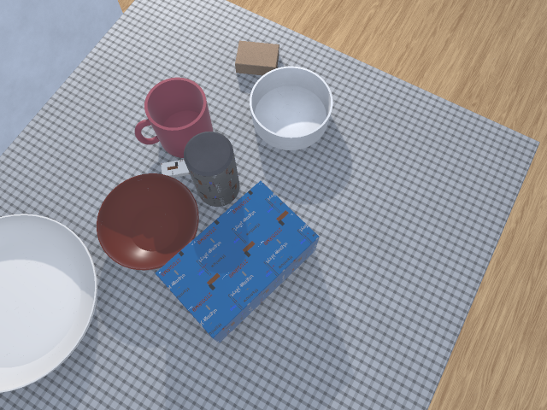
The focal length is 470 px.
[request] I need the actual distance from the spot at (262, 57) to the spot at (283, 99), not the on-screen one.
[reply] 7.8 centimeters
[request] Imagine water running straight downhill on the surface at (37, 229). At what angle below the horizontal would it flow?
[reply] 30 deg
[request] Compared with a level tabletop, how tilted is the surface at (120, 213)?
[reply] 37 deg
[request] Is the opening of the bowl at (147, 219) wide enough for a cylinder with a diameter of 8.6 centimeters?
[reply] Yes
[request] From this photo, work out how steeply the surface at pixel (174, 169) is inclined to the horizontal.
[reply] 1 deg
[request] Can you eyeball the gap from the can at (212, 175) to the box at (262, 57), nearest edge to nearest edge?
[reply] 18.1 centimeters
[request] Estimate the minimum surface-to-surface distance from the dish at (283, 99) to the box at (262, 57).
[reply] 1.8 centimeters
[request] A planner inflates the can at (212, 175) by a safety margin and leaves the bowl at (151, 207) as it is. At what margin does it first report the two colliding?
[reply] 1.0 centimeters
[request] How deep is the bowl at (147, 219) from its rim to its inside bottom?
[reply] 3.8 centimeters
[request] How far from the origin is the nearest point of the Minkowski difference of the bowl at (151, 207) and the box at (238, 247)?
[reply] 0.5 centimeters
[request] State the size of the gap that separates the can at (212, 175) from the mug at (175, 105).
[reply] 3.3 centimeters
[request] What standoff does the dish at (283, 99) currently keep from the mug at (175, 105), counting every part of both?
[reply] 6.3 centimeters
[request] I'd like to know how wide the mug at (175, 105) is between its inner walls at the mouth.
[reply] 8.1 centimeters
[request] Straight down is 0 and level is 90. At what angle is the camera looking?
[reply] 21 deg
